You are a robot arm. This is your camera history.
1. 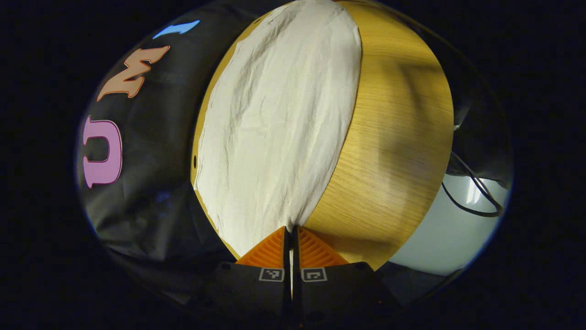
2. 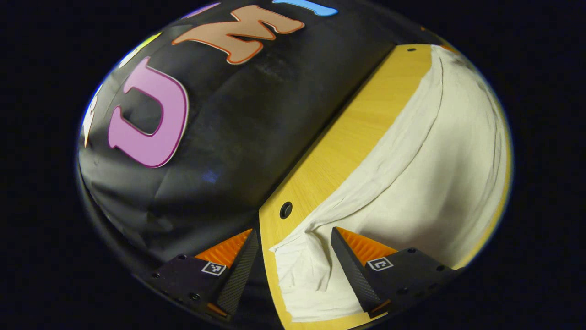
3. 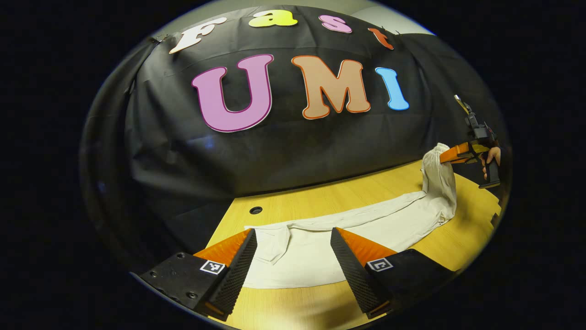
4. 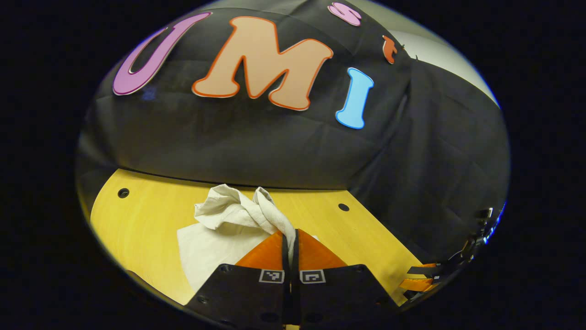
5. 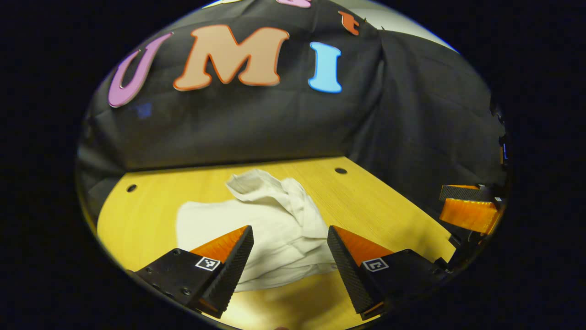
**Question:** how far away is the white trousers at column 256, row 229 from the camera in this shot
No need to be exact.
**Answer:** Around 241mm.

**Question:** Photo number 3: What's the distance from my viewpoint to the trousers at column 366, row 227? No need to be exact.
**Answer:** Around 319mm.

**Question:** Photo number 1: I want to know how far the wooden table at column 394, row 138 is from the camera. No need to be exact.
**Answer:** Around 74mm.

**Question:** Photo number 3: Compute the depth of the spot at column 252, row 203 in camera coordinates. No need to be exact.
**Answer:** Around 571mm.

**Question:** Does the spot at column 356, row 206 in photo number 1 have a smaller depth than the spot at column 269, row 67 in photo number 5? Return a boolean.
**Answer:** True

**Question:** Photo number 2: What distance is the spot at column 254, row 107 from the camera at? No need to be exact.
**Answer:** Around 319mm.

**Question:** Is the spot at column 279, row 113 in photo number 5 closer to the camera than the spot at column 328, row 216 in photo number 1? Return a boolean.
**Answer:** False

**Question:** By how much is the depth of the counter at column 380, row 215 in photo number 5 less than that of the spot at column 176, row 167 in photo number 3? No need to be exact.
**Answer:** 115mm.

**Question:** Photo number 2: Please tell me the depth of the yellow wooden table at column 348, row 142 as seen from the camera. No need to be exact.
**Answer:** Around 326mm.

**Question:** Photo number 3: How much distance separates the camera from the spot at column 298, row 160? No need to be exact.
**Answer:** Around 573mm.

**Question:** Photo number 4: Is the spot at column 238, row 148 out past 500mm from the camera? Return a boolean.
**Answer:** False

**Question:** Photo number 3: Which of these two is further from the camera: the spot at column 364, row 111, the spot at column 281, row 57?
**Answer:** The spot at column 364, row 111.

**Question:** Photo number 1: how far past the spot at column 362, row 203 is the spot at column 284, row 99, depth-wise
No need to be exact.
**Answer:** Around 44mm.

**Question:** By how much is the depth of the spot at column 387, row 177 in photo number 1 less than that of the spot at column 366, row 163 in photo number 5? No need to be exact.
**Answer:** 625mm.

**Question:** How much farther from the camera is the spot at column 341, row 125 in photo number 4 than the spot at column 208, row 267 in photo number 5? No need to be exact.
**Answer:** 412mm.

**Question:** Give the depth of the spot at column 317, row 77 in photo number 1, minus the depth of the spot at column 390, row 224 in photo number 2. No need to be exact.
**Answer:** -42mm.

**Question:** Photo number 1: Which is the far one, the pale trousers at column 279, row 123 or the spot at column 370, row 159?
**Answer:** The pale trousers at column 279, row 123.

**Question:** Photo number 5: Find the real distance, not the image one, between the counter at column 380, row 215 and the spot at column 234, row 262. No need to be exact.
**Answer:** Around 409mm.

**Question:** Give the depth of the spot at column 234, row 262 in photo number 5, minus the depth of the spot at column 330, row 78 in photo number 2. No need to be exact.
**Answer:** -265mm.

